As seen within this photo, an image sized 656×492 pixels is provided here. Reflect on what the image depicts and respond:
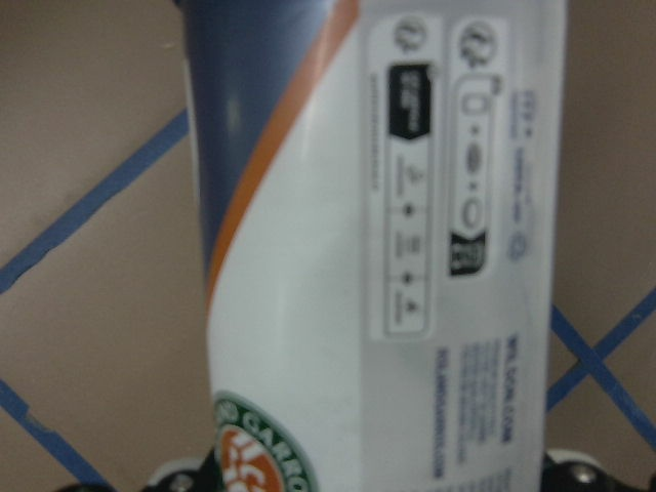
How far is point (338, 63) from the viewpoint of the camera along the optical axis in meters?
0.08

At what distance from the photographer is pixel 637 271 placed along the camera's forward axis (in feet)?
0.91

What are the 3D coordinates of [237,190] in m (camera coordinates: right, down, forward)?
(-0.017, -0.011, 0.089)

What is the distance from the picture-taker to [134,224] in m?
0.24

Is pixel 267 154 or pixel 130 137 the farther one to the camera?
pixel 130 137

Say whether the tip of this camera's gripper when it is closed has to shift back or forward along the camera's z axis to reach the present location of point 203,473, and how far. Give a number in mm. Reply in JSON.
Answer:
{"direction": "back", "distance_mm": 51}

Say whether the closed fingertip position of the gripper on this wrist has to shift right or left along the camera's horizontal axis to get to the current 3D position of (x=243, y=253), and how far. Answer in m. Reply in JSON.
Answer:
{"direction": "left", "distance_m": 0.029}

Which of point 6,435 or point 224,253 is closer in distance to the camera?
point 224,253

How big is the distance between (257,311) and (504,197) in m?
0.05

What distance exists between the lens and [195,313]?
0.806ft

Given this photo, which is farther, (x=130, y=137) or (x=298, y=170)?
(x=130, y=137)

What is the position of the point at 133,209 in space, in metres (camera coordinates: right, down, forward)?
(-0.098, -0.019, 0.238)

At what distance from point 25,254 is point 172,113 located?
100mm

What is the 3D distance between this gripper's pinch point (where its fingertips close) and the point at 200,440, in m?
0.13

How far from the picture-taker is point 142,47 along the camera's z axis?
23.4 centimetres

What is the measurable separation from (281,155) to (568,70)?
0.801ft

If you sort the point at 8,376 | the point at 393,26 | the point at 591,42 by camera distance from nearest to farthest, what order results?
the point at 393,26 < the point at 8,376 < the point at 591,42

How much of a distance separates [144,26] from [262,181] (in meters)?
0.19

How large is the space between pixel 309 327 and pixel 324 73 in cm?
4.5

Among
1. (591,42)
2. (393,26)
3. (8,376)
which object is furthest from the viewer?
(591,42)

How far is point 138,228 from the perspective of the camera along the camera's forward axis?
0.24 m

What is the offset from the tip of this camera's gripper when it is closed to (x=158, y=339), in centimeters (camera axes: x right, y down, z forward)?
(-10.0, -1.1, 8.4)

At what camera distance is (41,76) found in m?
0.23

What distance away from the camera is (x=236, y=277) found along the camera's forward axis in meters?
0.09

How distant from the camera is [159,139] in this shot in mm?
238

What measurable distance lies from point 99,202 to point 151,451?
13.1 centimetres

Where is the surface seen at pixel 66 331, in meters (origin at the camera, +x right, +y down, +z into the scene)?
(-0.132, 0.042, 0.238)
